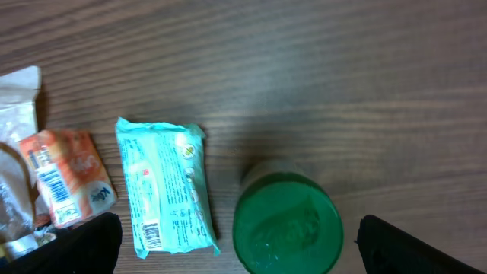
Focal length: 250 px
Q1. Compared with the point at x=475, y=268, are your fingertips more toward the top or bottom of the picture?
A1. top

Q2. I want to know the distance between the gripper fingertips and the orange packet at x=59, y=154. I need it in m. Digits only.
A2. 0.171

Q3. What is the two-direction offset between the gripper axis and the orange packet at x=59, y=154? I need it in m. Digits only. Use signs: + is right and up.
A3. -0.141, -0.021

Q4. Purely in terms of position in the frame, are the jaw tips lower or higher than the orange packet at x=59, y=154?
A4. lower

